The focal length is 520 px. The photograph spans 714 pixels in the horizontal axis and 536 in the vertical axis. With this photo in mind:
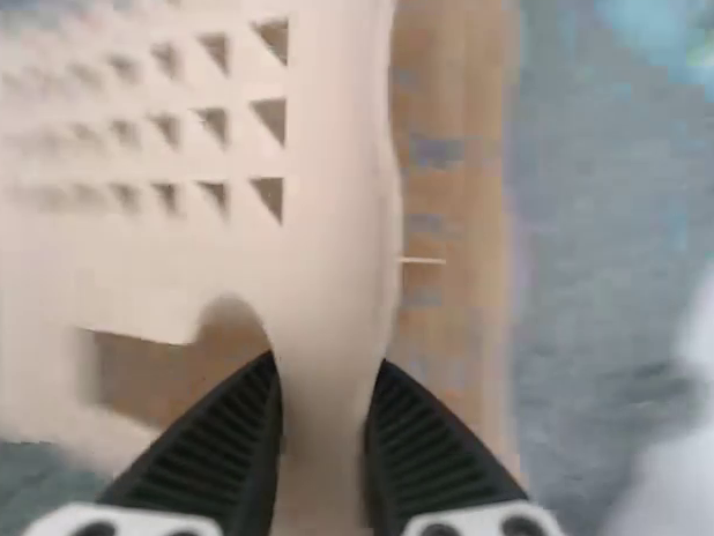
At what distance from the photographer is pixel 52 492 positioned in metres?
0.239

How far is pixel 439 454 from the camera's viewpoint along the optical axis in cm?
9.2

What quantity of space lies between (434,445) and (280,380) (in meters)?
0.039

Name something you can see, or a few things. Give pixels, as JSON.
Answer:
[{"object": "basket", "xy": [158, 223]}]

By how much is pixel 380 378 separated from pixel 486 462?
31 millimetres

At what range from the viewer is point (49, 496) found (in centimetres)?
23.8

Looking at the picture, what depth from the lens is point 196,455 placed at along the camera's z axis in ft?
0.292

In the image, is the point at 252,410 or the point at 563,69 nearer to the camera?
the point at 252,410

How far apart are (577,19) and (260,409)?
321 mm

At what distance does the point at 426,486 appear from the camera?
85 millimetres

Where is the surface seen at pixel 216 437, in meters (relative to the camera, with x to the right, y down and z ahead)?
(-0.025, 0.030, 0.094)

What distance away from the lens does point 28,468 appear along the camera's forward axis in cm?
23.4

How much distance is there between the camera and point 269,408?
0.341 ft

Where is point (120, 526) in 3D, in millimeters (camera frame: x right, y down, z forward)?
(-32, 35, 70)

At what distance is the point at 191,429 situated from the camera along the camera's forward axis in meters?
0.094

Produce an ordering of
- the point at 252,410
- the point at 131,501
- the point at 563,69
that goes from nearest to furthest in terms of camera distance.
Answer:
the point at 131,501
the point at 252,410
the point at 563,69

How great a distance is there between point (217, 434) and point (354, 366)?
0.104 feet
